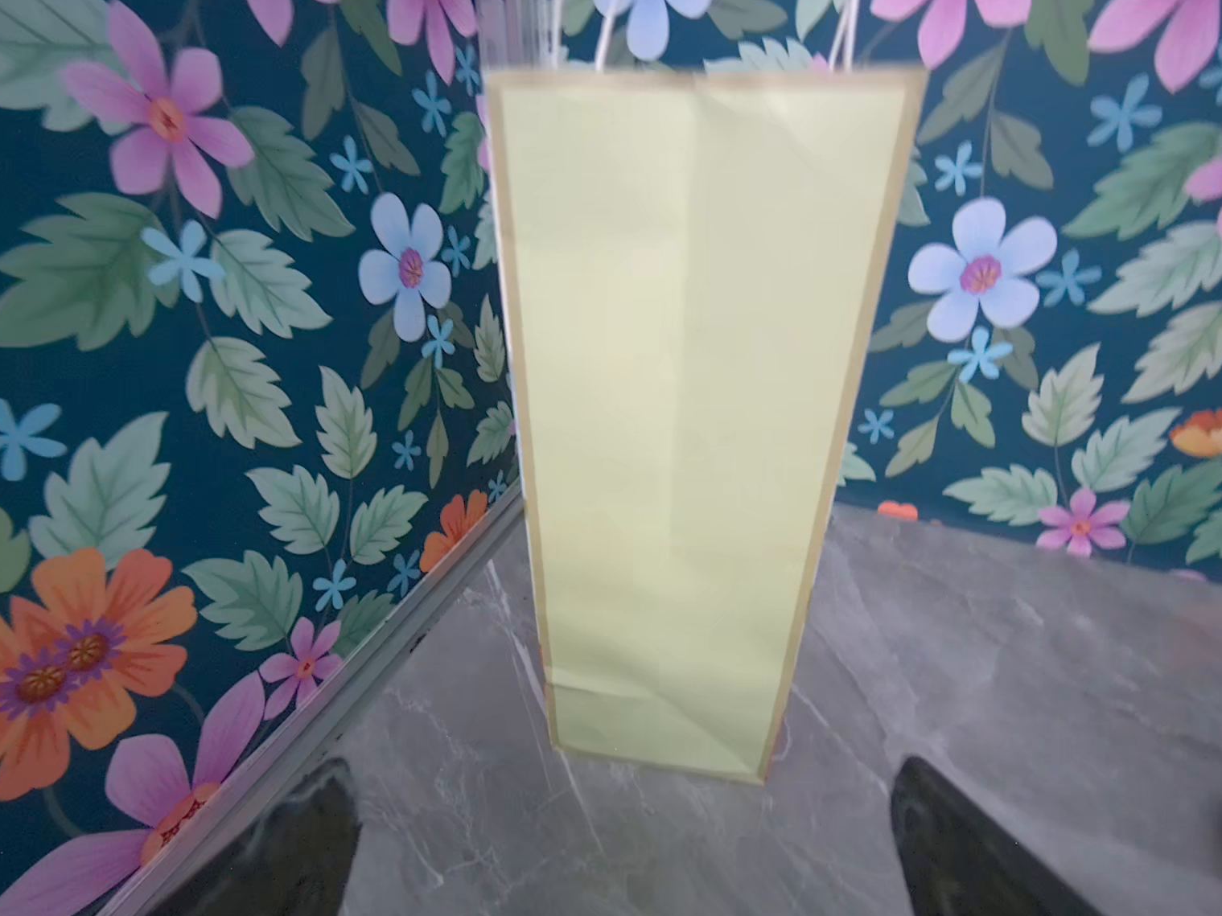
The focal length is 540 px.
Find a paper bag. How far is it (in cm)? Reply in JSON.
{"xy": [698, 202], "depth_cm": 14.3}
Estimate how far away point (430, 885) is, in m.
0.23
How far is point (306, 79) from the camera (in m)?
0.28
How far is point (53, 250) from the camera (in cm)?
20.6
